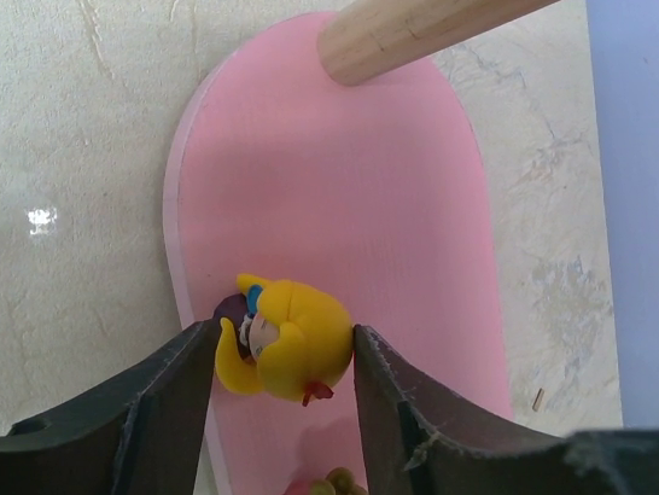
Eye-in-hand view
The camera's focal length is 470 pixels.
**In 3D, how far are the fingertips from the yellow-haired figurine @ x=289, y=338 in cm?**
1.5 cm

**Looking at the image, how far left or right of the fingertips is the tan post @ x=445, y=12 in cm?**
Right: 5.1 cm

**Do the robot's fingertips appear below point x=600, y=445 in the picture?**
No

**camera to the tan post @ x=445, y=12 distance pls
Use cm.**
14.5 cm

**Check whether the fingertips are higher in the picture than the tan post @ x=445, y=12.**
No

